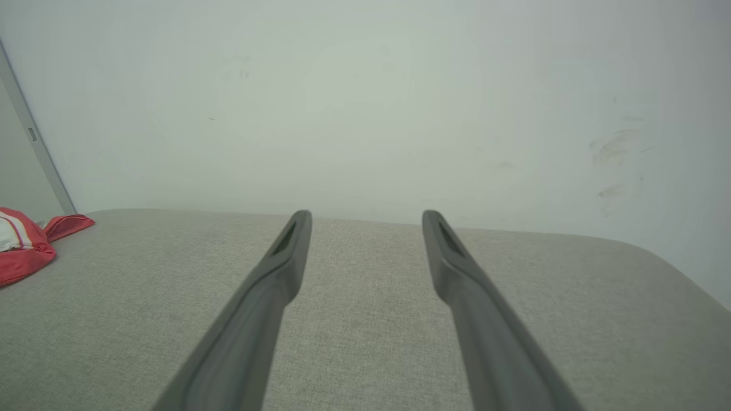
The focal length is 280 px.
The picture puts the point at (228,275) at a depth of 35 centimeters.
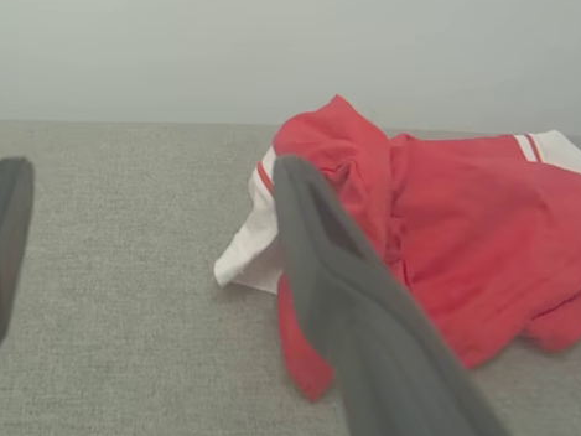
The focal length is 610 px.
The picture puts the point at (207,30) at a depth of 62 centimeters.
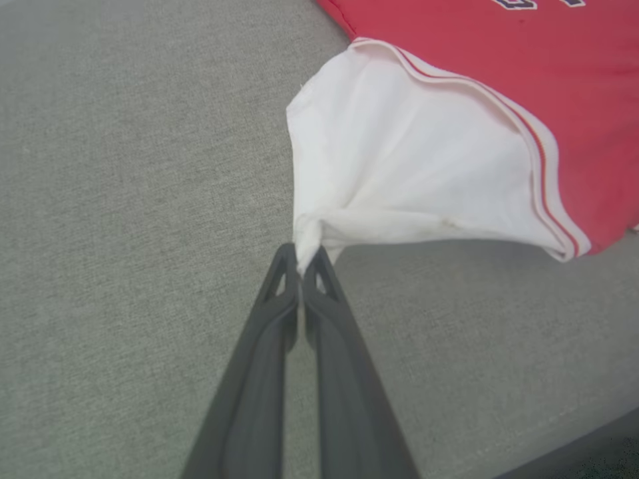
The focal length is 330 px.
The picture puts the point at (130,156) at a depth of 19 centimeters.
